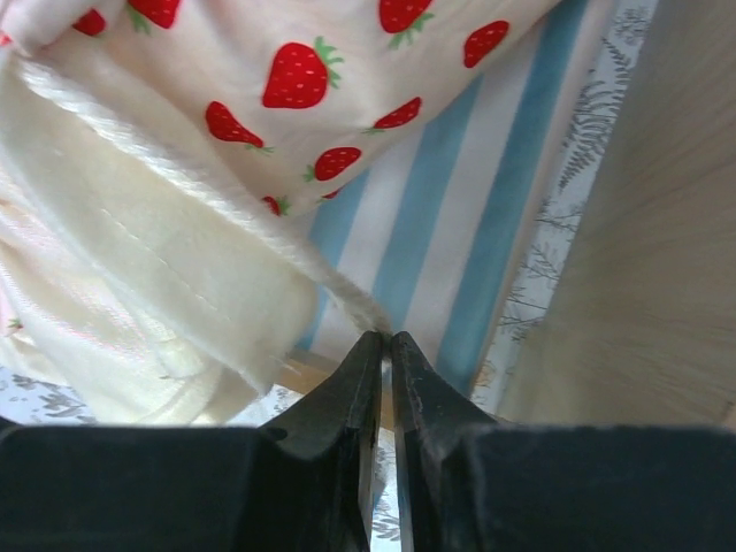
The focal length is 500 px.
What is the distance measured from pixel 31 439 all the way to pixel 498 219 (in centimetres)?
20.5

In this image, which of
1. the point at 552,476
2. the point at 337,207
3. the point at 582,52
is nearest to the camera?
the point at 552,476

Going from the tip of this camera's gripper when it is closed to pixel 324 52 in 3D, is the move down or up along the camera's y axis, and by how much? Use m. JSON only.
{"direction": "up", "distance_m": 0.074}

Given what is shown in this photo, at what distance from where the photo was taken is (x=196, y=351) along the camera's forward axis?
12.3 cm

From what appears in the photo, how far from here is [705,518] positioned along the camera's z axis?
0.029 meters

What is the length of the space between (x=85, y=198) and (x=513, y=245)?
165mm

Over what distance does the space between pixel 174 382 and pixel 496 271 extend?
0.455ft

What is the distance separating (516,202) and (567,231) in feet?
0.366

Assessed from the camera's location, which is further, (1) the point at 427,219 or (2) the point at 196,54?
(1) the point at 427,219

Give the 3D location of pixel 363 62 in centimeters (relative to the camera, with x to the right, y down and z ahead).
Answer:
(-0.1, -5.3, 12.4)

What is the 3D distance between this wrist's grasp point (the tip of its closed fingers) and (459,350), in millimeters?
80

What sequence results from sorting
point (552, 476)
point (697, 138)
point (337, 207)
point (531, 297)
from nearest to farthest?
point (552, 476) < point (697, 138) < point (337, 207) < point (531, 297)

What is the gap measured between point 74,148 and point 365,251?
15.5cm

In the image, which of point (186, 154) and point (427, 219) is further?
point (427, 219)

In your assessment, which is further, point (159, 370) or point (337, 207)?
point (337, 207)

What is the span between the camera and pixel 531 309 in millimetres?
311

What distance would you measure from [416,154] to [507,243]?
6.2 centimetres

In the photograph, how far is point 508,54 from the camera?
0.228 meters

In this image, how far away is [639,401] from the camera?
0.101 m

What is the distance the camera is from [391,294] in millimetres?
236

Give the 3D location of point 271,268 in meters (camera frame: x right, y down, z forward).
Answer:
(-0.023, -0.002, 0.122)

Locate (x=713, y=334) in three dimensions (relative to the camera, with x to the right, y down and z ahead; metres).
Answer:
(0.058, 0.010, 0.080)

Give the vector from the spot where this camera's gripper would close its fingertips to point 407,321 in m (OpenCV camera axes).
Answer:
(0.013, 0.001, 0.082)

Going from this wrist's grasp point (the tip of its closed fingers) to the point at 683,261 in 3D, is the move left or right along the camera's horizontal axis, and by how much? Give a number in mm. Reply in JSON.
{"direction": "right", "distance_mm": 63}

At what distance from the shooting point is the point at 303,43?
11.7cm

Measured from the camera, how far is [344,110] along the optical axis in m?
0.134

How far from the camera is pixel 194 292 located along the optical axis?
0.371ft
